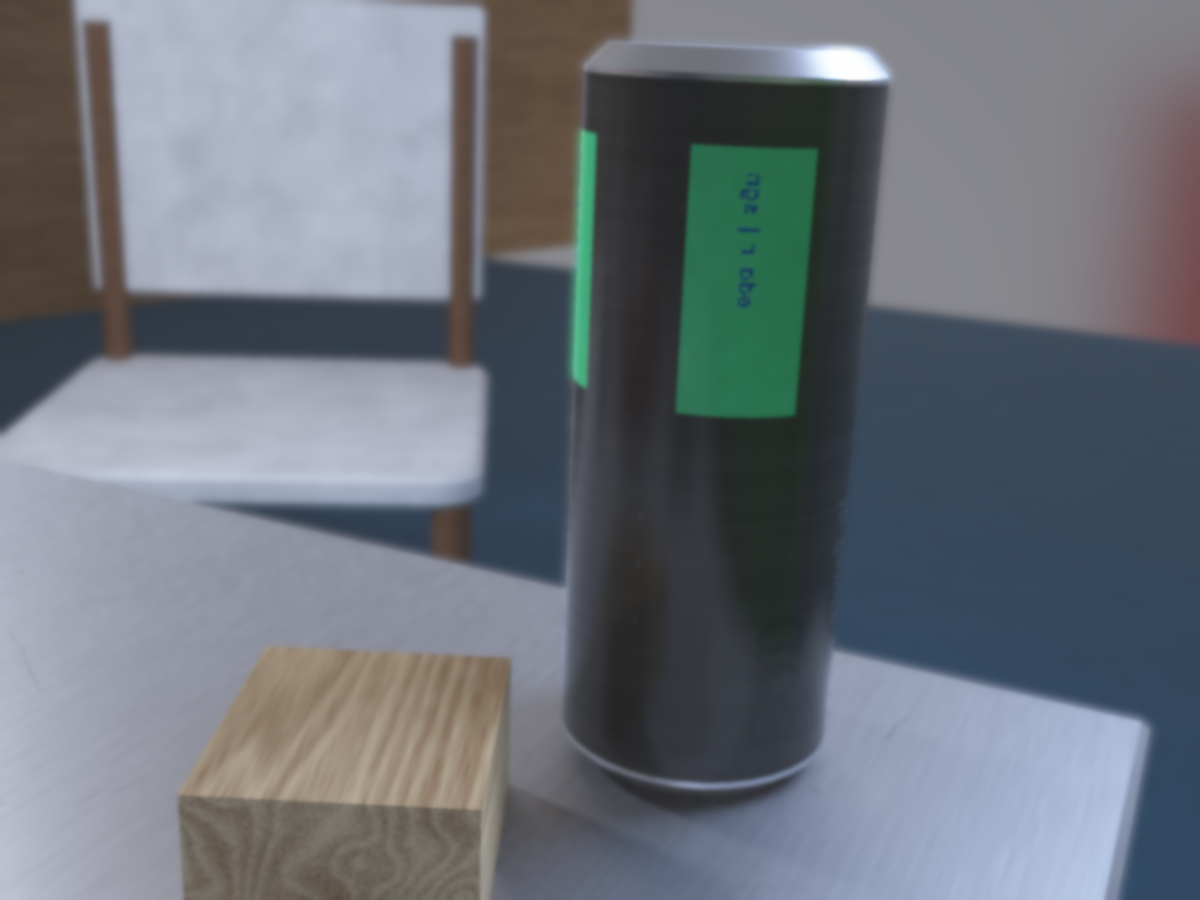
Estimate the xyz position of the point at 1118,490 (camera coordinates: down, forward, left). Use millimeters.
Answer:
(80, 2689, -1026)

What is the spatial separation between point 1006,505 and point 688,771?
96.31 inches

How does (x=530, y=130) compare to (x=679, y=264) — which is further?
(x=530, y=130)

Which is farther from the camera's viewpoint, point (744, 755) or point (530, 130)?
point (530, 130)

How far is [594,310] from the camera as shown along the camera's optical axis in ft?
0.773

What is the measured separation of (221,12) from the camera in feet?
4.643

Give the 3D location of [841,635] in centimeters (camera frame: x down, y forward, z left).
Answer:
(27.1, 198.6, -35.3)

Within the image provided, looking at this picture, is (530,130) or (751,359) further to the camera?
(530,130)

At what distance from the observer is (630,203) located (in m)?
0.224

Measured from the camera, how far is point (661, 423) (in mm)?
230

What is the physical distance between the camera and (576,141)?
5275mm

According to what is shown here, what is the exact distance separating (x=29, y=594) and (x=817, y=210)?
21.7 cm

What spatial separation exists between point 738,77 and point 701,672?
0.102 m

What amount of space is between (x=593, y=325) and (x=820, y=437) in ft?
0.144

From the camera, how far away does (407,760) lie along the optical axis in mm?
212

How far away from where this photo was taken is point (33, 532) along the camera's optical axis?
0.367m

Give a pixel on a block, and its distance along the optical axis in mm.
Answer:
(352,780), 206 mm

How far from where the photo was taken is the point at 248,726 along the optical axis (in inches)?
8.65
